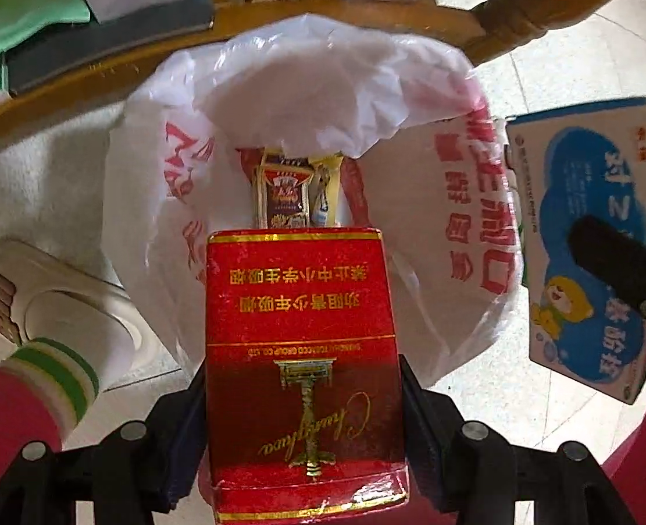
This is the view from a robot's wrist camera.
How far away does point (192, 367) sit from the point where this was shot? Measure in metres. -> Point (192, 367) is at a depth of 0.169 metres.
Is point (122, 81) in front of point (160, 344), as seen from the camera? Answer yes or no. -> Yes
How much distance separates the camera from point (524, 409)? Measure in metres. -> The depth of point (524, 409) is 0.593 metres.
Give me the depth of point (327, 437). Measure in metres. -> The depth of point (327, 437) is 0.086 metres.
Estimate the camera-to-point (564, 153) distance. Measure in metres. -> In this image, the depth of point (564, 153) is roughly 0.094 metres.
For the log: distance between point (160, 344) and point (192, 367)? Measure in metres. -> The actual distance between point (160, 344) and point (192, 367) is close to 0.234 metres.
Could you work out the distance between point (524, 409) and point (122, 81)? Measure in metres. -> The segment joining point (524, 409) and point (122, 81) has a length of 0.798 metres.
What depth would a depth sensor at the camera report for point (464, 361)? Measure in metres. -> Point (464, 361) has a depth from the camera of 0.223 metres.
